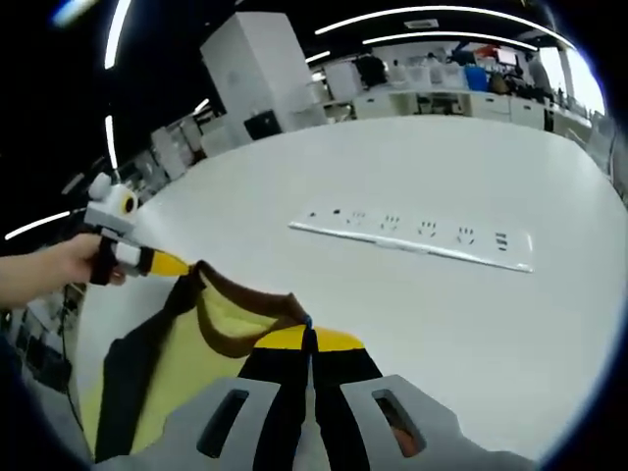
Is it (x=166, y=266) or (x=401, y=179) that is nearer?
(x=166, y=266)

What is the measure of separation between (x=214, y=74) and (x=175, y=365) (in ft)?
11.902

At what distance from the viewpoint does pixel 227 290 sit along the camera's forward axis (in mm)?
186

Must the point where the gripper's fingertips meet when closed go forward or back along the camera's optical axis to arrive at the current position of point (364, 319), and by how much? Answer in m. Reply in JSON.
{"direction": "forward", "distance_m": 0.020}

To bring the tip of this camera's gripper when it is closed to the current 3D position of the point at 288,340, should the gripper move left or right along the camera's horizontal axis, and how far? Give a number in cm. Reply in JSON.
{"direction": "left", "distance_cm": 2.1}

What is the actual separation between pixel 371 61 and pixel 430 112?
5.007 ft

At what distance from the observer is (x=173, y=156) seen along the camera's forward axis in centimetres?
473.9

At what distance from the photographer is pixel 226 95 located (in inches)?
96.88

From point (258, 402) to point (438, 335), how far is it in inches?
5.01

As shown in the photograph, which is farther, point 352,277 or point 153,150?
point 153,150

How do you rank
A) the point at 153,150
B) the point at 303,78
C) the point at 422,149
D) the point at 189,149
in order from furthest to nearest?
the point at 189,149
the point at 153,150
the point at 303,78
the point at 422,149

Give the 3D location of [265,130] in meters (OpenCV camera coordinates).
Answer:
(-0.526, -1.229, 2.185)

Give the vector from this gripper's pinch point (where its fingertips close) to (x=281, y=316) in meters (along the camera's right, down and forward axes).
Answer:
(-0.033, 0.004, 0.016)

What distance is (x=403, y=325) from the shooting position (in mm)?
132

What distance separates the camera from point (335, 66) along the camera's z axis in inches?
63.20

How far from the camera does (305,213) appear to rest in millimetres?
294

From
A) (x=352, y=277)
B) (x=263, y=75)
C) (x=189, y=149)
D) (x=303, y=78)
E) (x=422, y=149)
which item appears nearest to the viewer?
(x=352, y=277)

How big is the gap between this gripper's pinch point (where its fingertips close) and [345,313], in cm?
3.5

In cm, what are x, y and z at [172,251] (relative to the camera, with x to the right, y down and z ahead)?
(-28.8, 3.3, 36.5)

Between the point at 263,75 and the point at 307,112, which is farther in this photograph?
the point at 307,112

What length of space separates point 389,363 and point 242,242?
9.61 inches

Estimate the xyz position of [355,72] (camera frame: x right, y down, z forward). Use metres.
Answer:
(0.487, -1.761, 1.691)

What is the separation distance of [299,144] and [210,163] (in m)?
0.824

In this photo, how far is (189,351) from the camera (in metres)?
0.163

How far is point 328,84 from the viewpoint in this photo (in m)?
1.813

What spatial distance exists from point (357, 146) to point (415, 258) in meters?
0.363

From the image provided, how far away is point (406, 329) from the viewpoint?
5.05 inches
